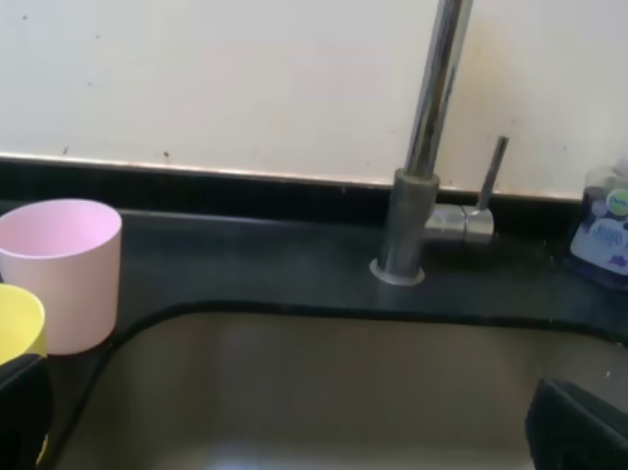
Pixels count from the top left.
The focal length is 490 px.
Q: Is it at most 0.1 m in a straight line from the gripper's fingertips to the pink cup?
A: nope
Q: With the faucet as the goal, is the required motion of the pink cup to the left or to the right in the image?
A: right
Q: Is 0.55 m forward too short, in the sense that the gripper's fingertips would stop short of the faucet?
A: nope
